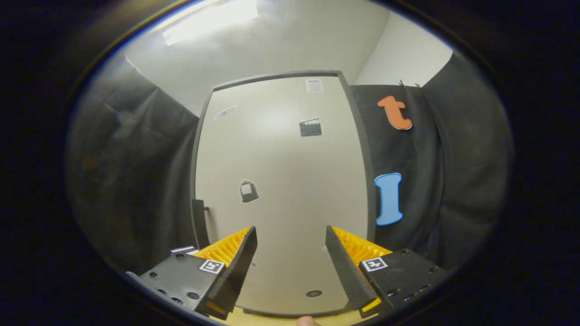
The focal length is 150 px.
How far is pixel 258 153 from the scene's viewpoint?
278 mm

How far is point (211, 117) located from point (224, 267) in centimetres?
35.4

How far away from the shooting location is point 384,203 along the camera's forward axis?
1.956 ft

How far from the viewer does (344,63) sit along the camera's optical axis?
55.09 inches

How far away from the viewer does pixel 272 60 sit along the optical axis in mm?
1267

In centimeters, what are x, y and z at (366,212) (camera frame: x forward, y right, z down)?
(22.9, 13.7, 10.1)

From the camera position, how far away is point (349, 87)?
0.298 meters

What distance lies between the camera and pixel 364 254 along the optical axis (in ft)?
0.246

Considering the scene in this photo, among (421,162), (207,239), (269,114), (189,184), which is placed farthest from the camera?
(189,184)

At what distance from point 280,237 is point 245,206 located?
0.091 m

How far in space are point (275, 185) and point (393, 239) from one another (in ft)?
2.433

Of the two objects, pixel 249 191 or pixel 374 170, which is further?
pixel 374 170

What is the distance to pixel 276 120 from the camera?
0.291 meters

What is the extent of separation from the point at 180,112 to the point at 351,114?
1.053 m

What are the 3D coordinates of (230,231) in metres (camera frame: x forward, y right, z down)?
(0.245, -0.117, 0.152)

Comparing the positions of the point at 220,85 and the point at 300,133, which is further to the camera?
the point at 220,85

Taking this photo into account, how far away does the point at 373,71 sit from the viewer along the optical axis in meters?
1.234
